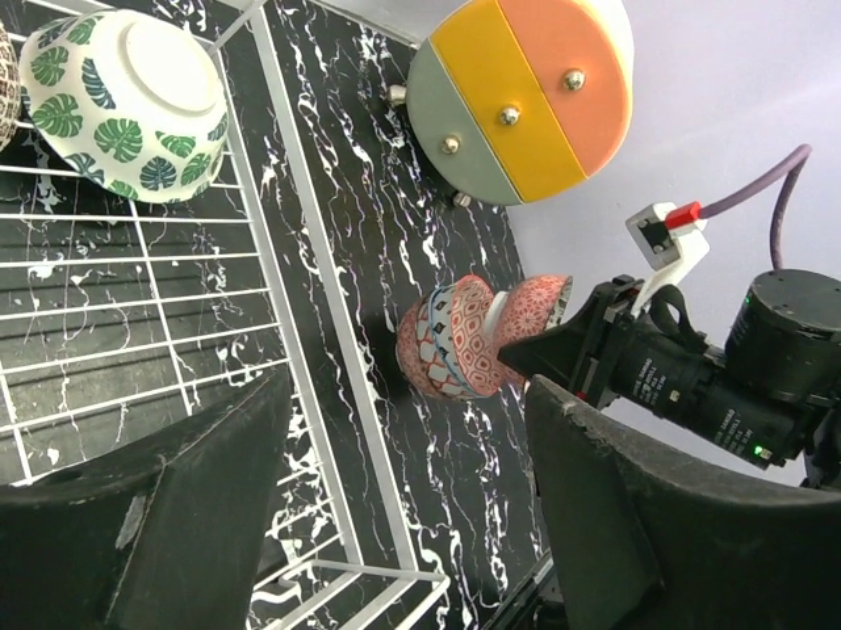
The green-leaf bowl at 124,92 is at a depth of 27.1 cm.
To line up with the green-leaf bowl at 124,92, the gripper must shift left.
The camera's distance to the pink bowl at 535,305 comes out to 43.4 cm.
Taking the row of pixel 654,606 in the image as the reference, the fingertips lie above it.
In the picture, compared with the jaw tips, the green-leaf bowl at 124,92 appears higher.
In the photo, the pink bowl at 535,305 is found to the right of the gripper.
